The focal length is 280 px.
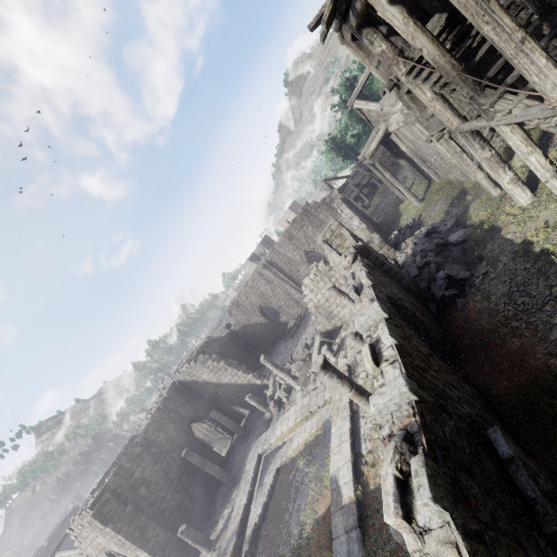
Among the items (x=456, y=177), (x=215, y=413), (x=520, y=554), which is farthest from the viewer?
(x=215, y=413)

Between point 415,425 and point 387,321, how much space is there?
2.78 m

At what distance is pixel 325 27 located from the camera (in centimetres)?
788

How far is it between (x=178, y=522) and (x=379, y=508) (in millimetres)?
15618

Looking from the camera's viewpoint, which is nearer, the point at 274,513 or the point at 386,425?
the point at 386,425

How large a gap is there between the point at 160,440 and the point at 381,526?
1761 cm

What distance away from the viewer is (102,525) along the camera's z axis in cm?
1520

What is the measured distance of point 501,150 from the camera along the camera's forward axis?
1467cm

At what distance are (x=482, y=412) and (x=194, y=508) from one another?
66.5 ft

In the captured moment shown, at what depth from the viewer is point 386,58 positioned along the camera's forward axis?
9305 millimetres

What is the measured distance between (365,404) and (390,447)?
6.06 metres

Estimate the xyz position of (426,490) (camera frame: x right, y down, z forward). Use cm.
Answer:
(165, 236, 310)

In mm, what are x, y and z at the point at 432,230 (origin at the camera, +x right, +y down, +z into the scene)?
(8429, -2635, 15195)

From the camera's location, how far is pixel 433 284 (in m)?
11.7

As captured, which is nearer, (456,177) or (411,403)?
(411,403)

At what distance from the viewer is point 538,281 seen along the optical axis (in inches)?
323

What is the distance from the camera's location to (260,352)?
105 feet

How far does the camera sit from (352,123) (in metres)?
28.0

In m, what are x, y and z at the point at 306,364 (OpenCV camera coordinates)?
(1.93, 5.85, 19.00)

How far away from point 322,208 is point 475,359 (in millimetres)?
19853

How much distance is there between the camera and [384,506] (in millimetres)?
3432

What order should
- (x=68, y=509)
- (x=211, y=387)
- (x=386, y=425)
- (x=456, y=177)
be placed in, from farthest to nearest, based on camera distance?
(x=68, y=509) → (x=211, y=387) → (x=456, y=177) → (x=386, y=425)

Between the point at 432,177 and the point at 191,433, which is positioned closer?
the point at 432,177
